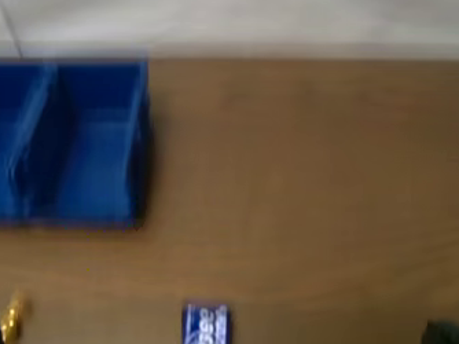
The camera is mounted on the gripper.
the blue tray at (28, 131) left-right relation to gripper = Left.
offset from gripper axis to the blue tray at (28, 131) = Left by 16.8 cm, down by 7.2 cm.
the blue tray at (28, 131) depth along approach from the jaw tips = 28.6 cm.
